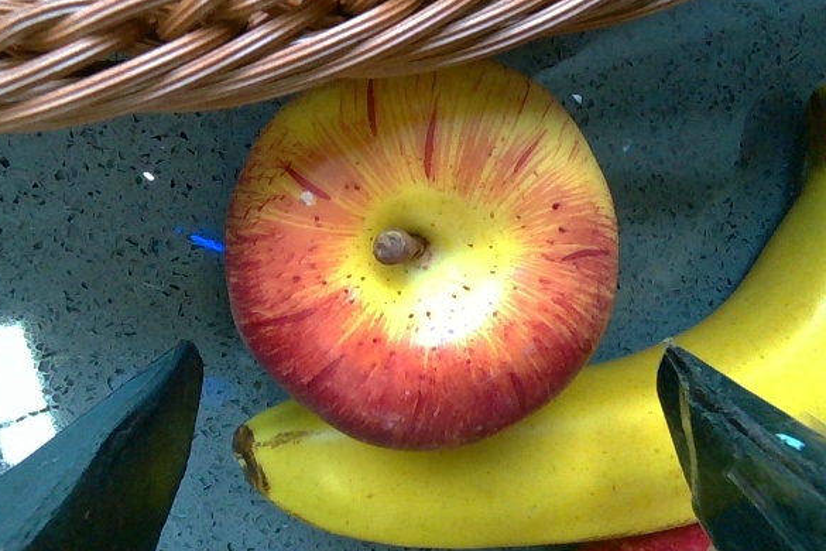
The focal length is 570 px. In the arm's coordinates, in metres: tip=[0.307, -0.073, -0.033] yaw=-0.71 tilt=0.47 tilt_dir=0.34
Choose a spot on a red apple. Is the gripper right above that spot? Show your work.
Red apple: at (679, 550)
Where the gripper would land: (422, 362)
Error right in the image ≈ 0.070 m
Error up in the image ≈ -0.053 m
Image right, in the arm's axes = (cos(yaw), sin(yaw)) = (cos(-0.71), sin(-0.71)) = (0.758, -0.652)
Image up, in the arm's axes = (-sin(yaw), cos(yaw)) = (0.652, 0.758)
Move = error right * image right + error up * image up = 0.070 * (0.758, -0.652) + (-0.053) * (0.652, 0.758) = (0.019, -0.086) m
Target = tip + move = (0.307, -0.073) + (0.019, -0.086) = (0.326, -0.159) m
Distance to move = sqrt(0.019^2 + (-0.086)^2) = 0.088 m
Lined up (within 0.02 m)? 0.088 >= 0.02, so no
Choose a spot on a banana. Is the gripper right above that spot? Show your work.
Banana: at (586, 469)
Where the gripper would land: (422, 362)
Error right in the image ≈ 0.045 m
Error up in the image ≈ -0.031 m
Image right, in the arm's axes = (cos(yaw), sin(yaw)) = (cos(-0.71), sin(-0.71)) = (0.758, -0.652)
Image up, in the arm's axes = (-sin(yaw), cos(yaw)) = (0.652, 0.758)
Move = error right * image right + error up * image up = 0.045 * (0.758, -0.652) + (-0.031) * (0.652, 0.758) = (0.014, -0.053) m
Target = tip + move = (0.307, -0.073) + (0.014, -0.053) = (0.321, -0.126) m
Distance to move = sqrt(0.014^2 + (-0.053)^2) = 0.055 m
Lined up (within 0.02 m)? 0.055 >= 0.02, so no
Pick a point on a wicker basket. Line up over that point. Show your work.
Wicker basket: at (74, 10)
Where the gripper would land: (422, 362)
Error right in the image ≈ -0.052 m
Error up in the image ≈ 0.051 m
Image right, in the arm's axes = (cos(yaw), sin(yaw)) = (cos(-0.71), sin(-0.71)) = (0.758, -0.652)
Image up, in the arm's axes = (-sin(yaw), cos(yaw)) = (0.652, 0.758)
Move = error right * image right + error up * image up = -0.052 * (0.758, -0.652) + 0.051 * (0.652, 0.758) = (-0.006, 0.073) m
Target = tip + move = (0.307, -0.073) + (-0.006, 0.073) = (0.301, 0.000) m
Distance to move = sqrt((-0.006)^2 + 0.073^2) = 0.073 m
Lined up before the move (within 0.02 m)? 0.073 >= 0.02, so no
